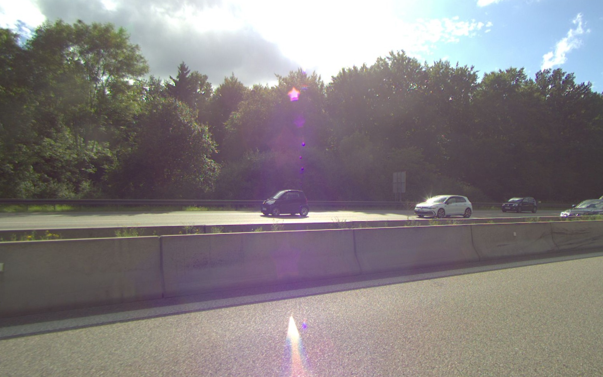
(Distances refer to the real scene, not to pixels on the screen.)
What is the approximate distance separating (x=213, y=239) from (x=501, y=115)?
64588 mm

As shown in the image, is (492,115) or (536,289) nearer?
(536,289)

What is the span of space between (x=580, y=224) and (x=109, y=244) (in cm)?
1293

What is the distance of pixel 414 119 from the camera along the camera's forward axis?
5742 centimetres

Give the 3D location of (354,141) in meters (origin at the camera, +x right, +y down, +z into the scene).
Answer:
(5.61, -4.85, 40.69)

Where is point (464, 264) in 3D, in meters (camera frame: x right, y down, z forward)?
(3.49, 1.56, 8.11)

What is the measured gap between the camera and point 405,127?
6341 cm

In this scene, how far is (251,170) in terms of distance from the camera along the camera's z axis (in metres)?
34.9

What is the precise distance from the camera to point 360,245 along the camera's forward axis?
23.9 ft

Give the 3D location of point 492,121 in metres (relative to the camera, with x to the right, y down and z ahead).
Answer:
(29.72, -10.07, 59.38)

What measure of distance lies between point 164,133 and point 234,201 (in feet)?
27.4

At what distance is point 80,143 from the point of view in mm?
29707

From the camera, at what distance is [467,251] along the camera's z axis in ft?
28.5

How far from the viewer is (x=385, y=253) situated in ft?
24.7

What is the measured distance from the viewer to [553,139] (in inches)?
2489

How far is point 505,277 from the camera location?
690 centimetres

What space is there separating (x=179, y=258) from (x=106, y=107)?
2956 centimetres

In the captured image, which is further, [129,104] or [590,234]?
[129,104]

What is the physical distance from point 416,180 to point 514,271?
119ft

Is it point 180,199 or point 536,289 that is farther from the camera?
point 180,199

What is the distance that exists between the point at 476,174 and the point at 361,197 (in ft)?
112

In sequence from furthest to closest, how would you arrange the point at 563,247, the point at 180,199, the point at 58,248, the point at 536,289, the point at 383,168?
the point at 383,168 → the point at 180,199 → the point at 563,247 → the point at 536,289 → the point at 58,248

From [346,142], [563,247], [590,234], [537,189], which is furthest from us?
[537,189]
